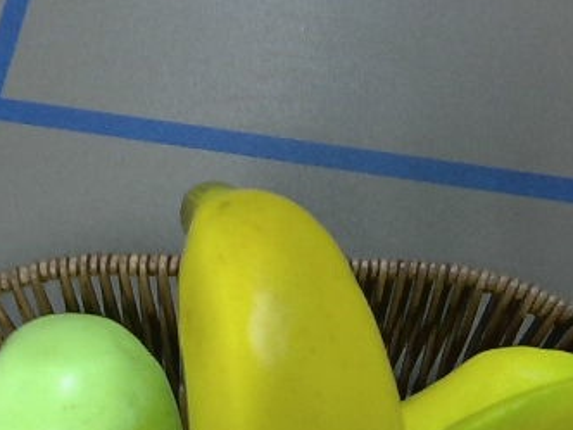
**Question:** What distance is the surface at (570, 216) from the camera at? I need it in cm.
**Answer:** 31.3

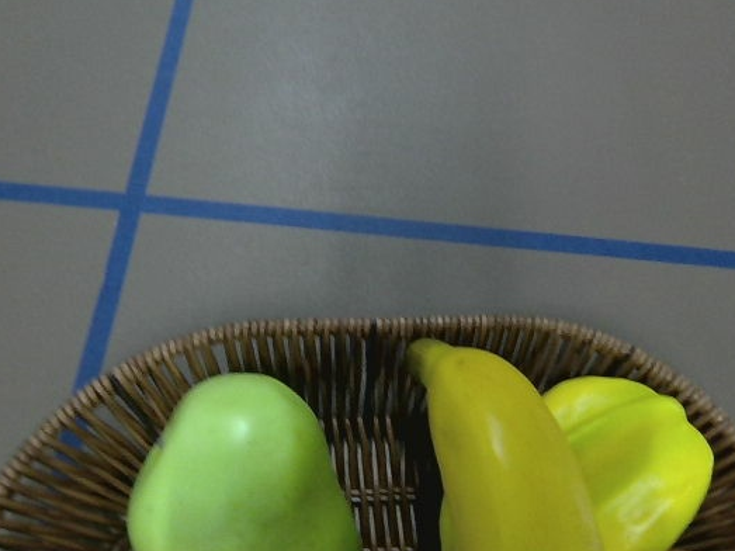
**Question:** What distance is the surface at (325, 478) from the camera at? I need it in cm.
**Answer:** 19.7

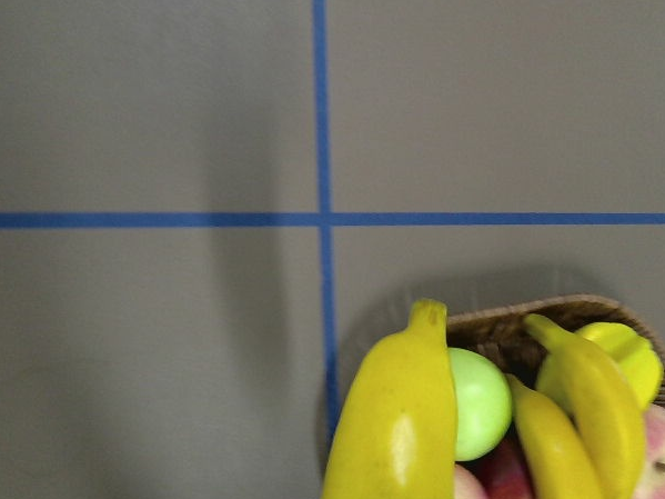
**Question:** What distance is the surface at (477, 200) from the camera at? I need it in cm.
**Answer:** 42.0

